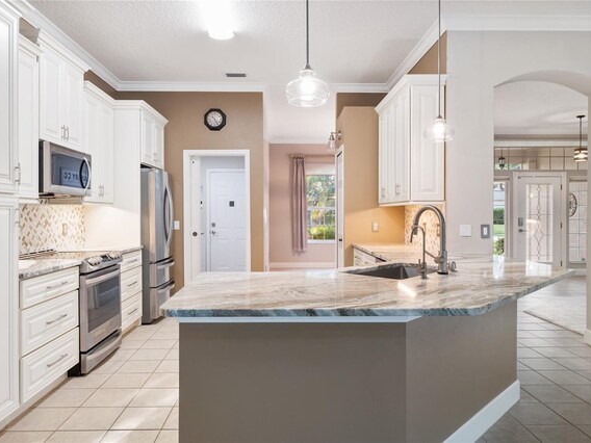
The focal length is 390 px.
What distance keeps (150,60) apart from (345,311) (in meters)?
3.95

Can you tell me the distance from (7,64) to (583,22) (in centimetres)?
433

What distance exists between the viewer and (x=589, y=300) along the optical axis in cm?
363

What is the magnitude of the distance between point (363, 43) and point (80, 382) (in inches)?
151

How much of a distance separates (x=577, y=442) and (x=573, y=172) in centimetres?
750

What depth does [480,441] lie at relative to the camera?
2060mm

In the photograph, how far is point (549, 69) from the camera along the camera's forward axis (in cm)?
339

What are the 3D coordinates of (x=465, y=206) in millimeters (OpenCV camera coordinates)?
(1468, -130, 3368)

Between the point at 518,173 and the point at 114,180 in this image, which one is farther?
the point at 518,173

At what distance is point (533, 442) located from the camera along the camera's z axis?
207 centimetres

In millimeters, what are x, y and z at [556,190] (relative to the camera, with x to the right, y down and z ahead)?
(5271, -620, 7926)

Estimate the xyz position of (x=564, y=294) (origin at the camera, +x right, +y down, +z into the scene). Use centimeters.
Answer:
(407, 111, 593)

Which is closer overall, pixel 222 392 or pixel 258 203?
pixel 222 392

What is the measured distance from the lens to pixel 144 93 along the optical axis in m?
4.97

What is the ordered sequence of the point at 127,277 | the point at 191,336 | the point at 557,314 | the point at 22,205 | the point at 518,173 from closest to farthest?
the point at 191,336
the point at 22,205
the point at 127,277
the point at 557,314
the point at 518,173

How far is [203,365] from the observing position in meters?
1.60

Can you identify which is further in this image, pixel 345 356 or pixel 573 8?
pixel 573 8

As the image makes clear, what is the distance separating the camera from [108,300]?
10.7 feet

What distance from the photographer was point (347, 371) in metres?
1.64

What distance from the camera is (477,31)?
3371 millimetres

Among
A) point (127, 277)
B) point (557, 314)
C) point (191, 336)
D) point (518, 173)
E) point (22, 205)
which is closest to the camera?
point (191, 336)

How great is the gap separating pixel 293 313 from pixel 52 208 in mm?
3175

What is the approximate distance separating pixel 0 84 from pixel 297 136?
6590mm
